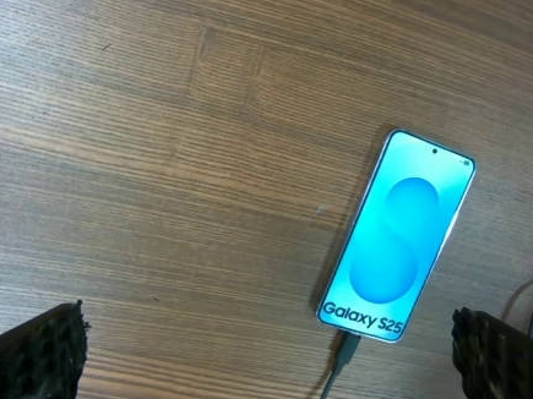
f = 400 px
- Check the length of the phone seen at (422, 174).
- 5.8 inches.
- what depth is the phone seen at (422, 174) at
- 10.7 inches.
